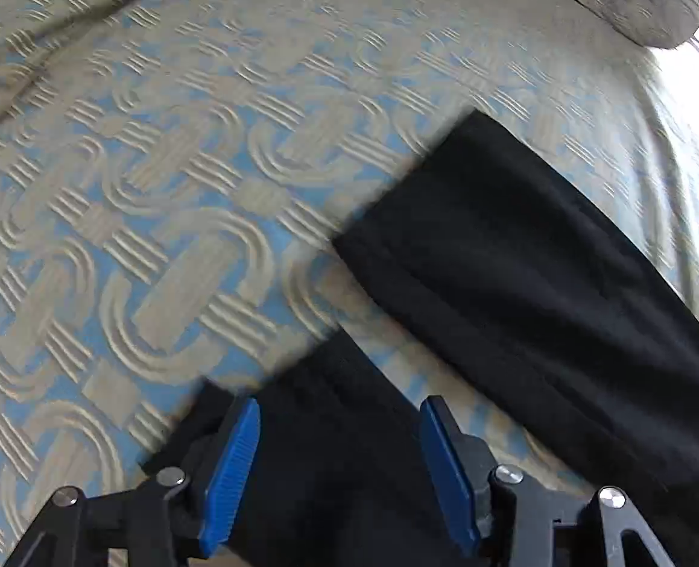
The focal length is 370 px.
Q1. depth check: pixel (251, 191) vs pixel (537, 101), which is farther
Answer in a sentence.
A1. Of the two, pixel (251, 191) and pixel (537, 101), the farther is pixel (537, 101).

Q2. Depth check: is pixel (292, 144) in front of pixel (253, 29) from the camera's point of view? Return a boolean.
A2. True

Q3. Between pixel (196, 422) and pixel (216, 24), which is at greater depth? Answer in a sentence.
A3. In this photo, of pixel (196, 422) and pixel (216, 24), the more distant one is pixel (216, 24).

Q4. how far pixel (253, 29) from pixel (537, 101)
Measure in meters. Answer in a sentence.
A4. The 3D distance between pixel (253, 29) and pixel (537, 101) comes to 0.208 metres.

